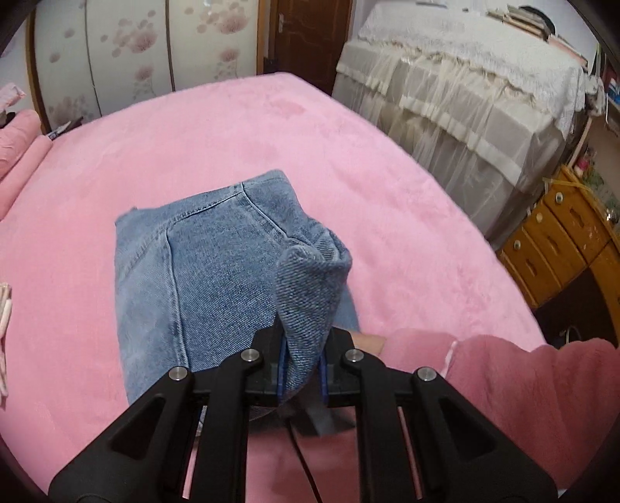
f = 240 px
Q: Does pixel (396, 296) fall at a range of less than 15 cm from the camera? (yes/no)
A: No
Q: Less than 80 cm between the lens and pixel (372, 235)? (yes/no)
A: Yes
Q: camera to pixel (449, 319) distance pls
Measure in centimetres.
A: Approx. 30.8 cm
